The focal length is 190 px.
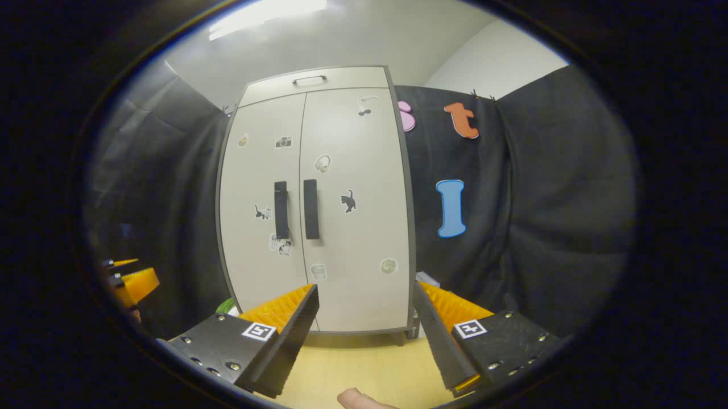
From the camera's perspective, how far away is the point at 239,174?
45.2 centimetres

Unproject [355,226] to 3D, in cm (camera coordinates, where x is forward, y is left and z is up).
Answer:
(47.4, 2.6, -5.2)

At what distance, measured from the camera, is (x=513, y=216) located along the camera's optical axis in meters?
0.70

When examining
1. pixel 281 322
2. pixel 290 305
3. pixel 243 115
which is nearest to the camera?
pixel 281 322

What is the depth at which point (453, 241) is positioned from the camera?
0.84 metres

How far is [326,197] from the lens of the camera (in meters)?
0.46

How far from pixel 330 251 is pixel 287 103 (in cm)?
55.5

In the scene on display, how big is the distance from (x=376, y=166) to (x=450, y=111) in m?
0.75

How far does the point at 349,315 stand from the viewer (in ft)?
1.53

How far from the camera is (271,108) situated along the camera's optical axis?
46.2 centimetres

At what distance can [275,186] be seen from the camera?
0.42 metres

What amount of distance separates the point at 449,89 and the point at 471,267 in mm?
1695

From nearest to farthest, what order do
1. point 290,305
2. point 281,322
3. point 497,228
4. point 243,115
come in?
point 281,322 < point 290,305 < point 243,115 < point 497,228

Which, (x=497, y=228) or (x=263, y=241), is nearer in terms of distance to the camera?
(x=263, y=241)

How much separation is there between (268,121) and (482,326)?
670 millimetres

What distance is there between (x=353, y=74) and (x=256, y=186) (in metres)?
0.56

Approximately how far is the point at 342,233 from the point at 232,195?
0.37 meters

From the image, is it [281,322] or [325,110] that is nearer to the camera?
[281,322]

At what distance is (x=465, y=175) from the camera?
0.81 meters

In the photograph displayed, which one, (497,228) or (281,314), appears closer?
(281,314)

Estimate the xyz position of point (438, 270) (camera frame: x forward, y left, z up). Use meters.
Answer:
(0.862, -0.388, -0.373)

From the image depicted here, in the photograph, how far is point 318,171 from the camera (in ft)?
1.55

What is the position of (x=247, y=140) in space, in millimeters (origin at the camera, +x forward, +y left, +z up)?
(452, 376, 247)
